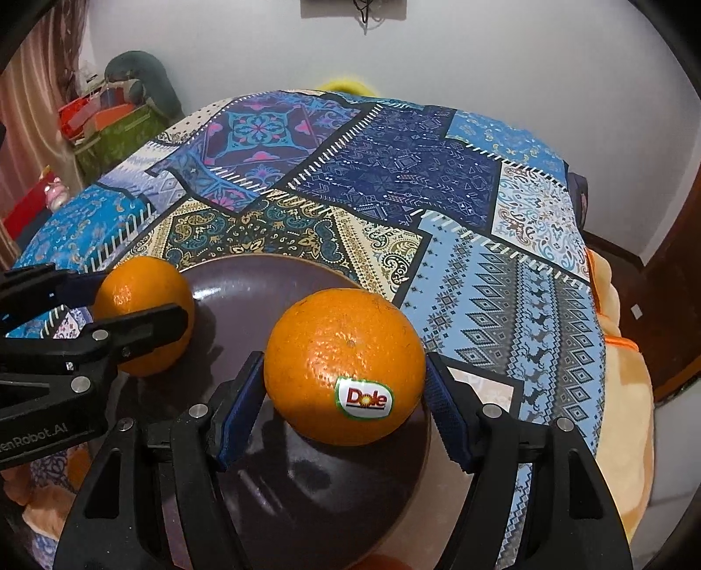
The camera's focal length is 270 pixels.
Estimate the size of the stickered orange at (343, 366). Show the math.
True size ≈ 6.3 cm
Opposite edges: (264, 361), (425, 372)
Size in pixels = sqrt((425 - 264)^2 + (372 - 361)^2) = 161 px
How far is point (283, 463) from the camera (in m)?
0.11
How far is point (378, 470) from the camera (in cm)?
10.4
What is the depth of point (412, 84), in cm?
82.9
